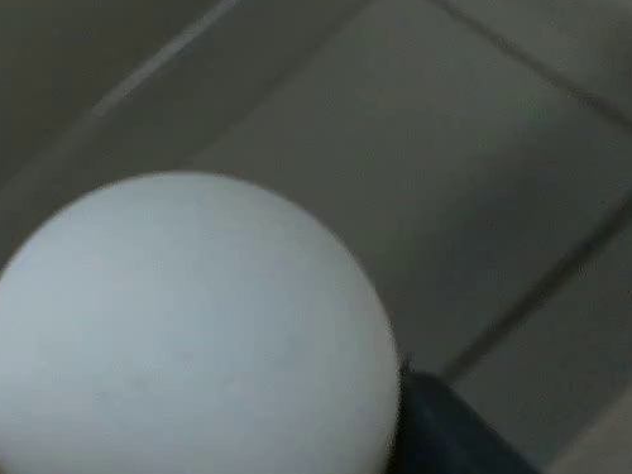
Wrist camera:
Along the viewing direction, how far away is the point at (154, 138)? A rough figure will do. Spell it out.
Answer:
Thirty-four centimetres
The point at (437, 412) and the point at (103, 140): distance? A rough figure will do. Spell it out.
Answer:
Twenty-five centimetres
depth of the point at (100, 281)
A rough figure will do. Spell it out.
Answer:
Ten centimetres
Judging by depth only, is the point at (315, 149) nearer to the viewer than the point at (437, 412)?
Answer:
No
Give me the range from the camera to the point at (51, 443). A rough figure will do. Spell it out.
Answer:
Ten centimetres
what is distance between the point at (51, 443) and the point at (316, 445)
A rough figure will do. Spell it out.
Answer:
Two centimetres
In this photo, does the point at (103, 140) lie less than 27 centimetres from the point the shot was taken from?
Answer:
No
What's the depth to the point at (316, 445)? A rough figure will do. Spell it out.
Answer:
Ten centimetres
